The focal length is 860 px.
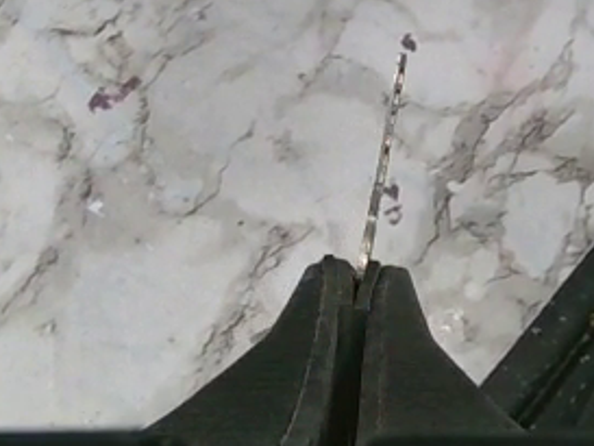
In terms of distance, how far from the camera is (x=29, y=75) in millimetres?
372

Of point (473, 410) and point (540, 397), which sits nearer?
point (473, 410)

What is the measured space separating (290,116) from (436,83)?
3.09 inches

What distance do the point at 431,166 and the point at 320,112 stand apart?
6.0 centimetres

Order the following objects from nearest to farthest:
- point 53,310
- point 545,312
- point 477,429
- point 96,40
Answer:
point 477,429 < point 53,310 < point 96,40 < point 545,312

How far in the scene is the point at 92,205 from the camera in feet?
1.203

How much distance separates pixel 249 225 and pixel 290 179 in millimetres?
29

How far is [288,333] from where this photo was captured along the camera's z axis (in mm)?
109

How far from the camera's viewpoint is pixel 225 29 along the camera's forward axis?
0.399m

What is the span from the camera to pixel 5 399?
343mm

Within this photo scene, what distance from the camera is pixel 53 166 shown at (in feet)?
1.200

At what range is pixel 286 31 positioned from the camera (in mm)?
406

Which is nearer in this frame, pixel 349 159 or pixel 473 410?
pixel 473 410

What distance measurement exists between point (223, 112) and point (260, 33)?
0.044 metres

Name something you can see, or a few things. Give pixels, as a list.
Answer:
- thin notched silver key blade (384, 157)

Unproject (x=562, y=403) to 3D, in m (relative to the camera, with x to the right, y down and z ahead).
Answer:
(0.127, 0.087, 0.402)

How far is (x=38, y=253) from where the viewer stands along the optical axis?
357 millimetres

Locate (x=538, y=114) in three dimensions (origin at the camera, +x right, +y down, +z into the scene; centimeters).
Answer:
(12.6, -5.7, 43.2)
